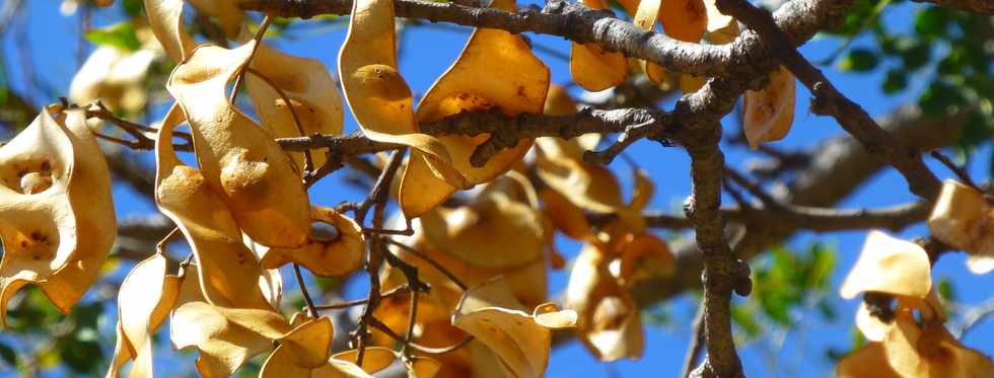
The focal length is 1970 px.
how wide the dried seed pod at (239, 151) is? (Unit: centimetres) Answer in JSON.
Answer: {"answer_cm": 2.5}
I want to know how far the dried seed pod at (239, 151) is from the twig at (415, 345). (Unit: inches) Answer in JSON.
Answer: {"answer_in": 7.2}
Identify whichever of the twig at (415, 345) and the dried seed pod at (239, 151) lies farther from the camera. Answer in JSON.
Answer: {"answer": "twig"}
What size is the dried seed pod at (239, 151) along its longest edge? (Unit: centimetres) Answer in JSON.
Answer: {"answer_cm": 7.0}
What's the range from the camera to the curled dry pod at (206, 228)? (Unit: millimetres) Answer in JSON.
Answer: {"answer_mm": 647}
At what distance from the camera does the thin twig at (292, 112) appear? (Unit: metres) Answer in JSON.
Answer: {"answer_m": 0.728}
